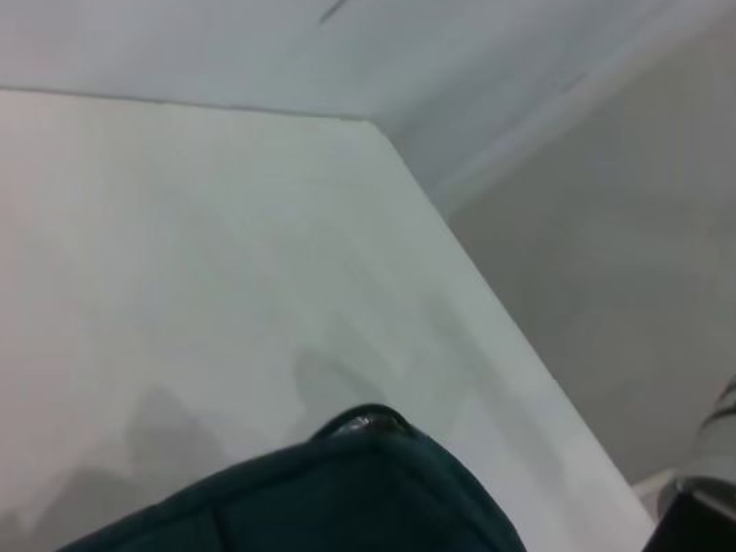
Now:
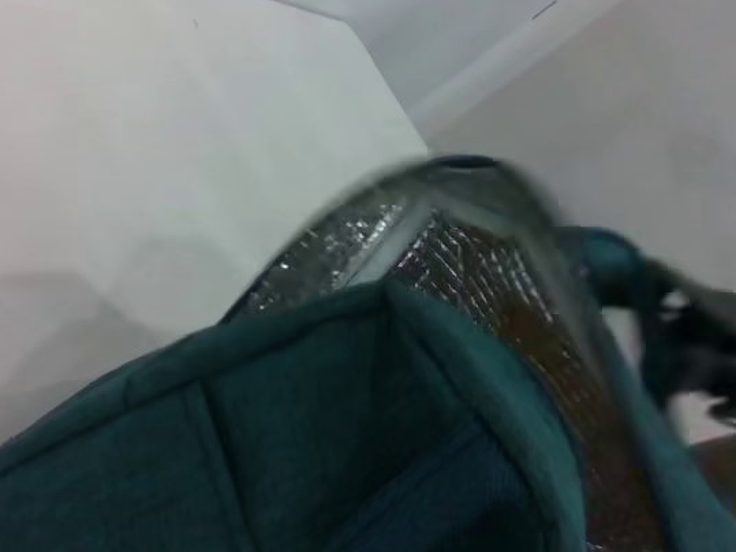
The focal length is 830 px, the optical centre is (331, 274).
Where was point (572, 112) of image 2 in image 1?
[612, 172]
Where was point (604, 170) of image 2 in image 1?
[647, 227]
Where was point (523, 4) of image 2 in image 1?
[548, 81]
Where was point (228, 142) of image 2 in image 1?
[246, 265]
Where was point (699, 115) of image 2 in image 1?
out of view
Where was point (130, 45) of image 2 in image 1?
[154, 188]
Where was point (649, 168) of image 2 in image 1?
[693, 224]
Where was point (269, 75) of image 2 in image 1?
[289, 190]
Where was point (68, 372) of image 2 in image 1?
[88, 517]
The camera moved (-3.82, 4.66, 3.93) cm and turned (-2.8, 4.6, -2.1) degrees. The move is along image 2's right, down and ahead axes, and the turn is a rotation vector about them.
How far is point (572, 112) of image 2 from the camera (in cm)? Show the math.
In image 1: (612, 172)
Lens distortion: small
With the camera's turn undone = (612, 172) rotated by (2.8, -4.6, 2.1) degrees = (545, 142)
Disparity in y = 142 - 112 = 30 px
Pixels from centre = 142 - 274 = -132 px
Depth = (focal length * move down - pixels from centre * move ahead) / disparity = (830 * 4.66 - (-132) * 3.93) / 30 = (3867.8 - (-518.76)) / 30 = 4386.56 / 30 = 146.2 cm
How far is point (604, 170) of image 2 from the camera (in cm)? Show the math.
In image 1: (647, 227)
Lens distortion: small
With the camera's turn undone = (647, 227) rotated by (2.8, -4.6, 2.1) degrees = (576, 198)
Disparity in x = 576 - 604 = -28 px
Pixels from centre = 576 - 331 = 245 px
Depth = (focal length * move right - pixels from centre * move ahead) / disparity = (830 * (-3.82) - 245 * 3.93) / (-28) = (-3170.6 - 962.85) / (-28) = -4133.45 / (-28) = 147.6 cm
